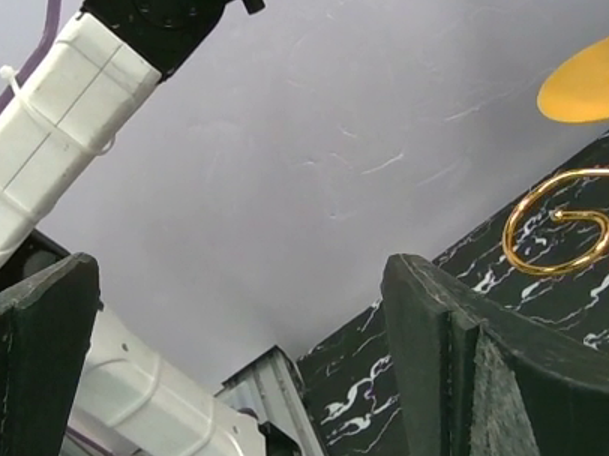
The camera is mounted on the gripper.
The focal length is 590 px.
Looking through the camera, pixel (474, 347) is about 9.2 cm away.
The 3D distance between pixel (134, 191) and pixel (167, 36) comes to 43.4 cm.
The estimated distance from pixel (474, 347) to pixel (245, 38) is 63.0 cm.
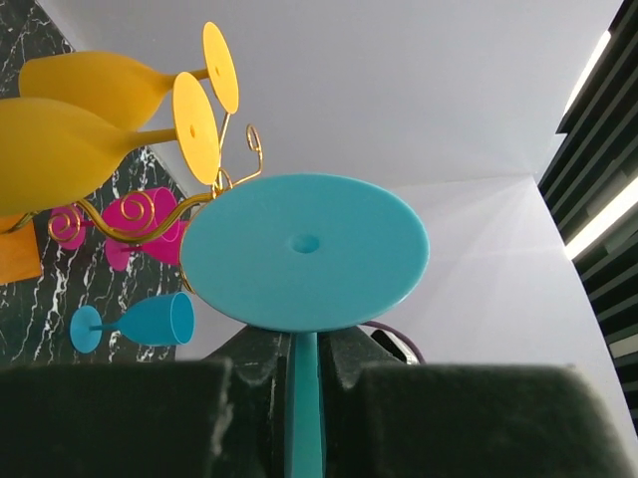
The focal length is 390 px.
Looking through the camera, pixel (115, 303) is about 70.6 cm away.
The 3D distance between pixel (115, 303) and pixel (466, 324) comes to 72.8 cm.
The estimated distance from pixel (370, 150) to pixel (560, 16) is 45.5 cm.
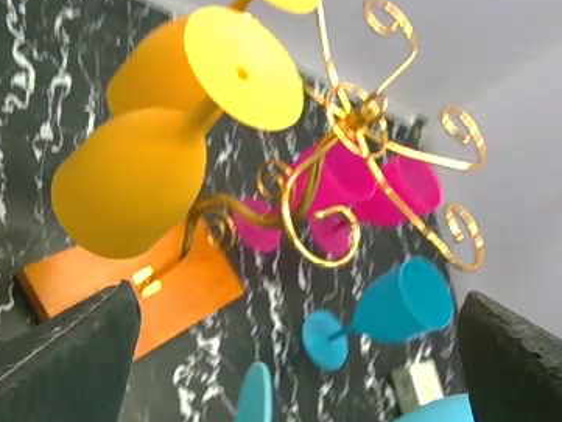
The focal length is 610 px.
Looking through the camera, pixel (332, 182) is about 63.1 cm away.
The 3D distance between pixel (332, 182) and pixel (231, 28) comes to 32.1 cm.
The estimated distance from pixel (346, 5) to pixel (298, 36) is 9.0 cm.
